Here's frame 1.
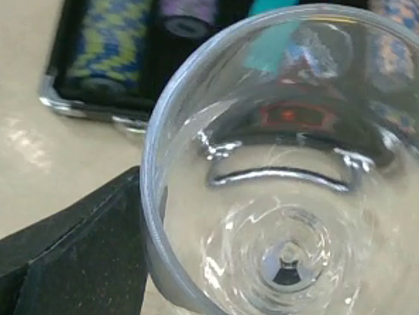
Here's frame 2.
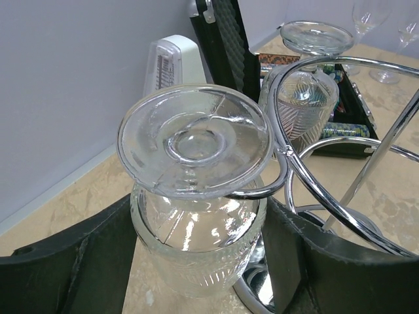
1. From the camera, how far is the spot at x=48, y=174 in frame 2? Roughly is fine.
That's 38 centimetres.
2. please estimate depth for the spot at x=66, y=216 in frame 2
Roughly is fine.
The camera is 35 centimetres from the spot at x=66, y=216 in frame 2.
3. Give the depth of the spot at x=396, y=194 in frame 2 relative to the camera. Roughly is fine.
Roughly 39 centimetres from the viewpoint.
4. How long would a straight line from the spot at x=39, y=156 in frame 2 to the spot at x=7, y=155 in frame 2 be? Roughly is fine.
Somewhere around 4 centimetres.
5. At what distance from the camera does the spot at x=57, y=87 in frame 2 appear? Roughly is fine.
Maybe 34 centimetres.
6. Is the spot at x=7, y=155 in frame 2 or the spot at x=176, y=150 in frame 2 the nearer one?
The spot at x=176, y=150 in frame 2 is closer to the camera.
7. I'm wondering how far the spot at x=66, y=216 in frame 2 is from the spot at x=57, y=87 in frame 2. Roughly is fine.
It's about 18 centimetres.
